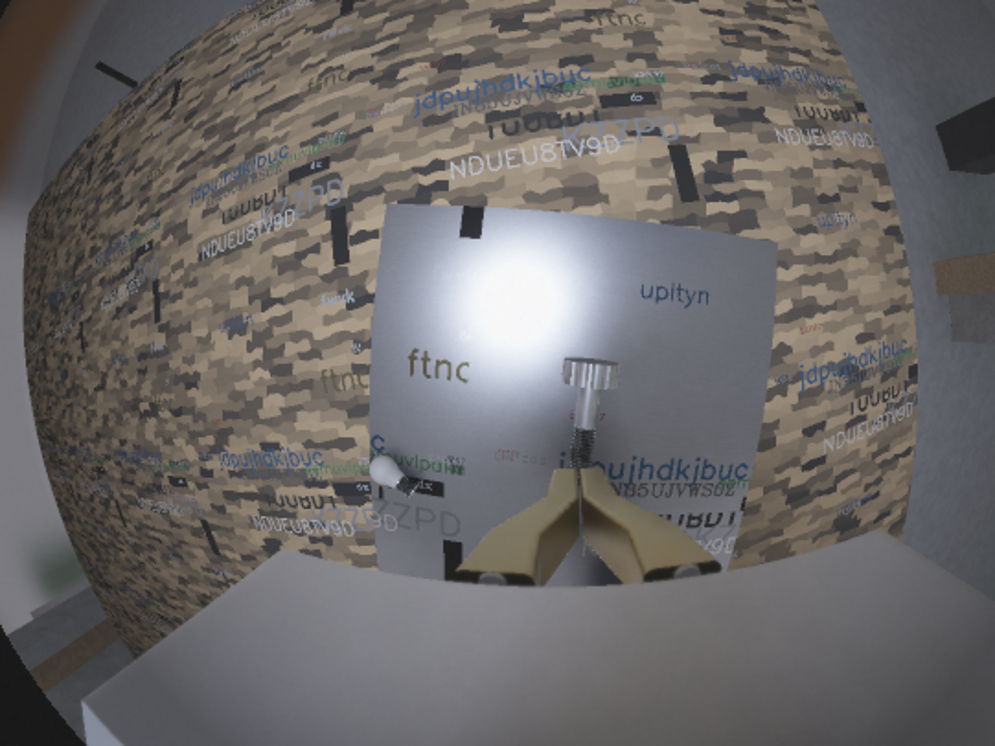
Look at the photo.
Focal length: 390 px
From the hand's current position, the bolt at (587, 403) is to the right.
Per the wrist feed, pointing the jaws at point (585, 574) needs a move down.
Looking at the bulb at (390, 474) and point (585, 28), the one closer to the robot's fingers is the bulb at (390, 474).
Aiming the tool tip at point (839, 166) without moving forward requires 0.25 metres to the right and 0.21 metres up.
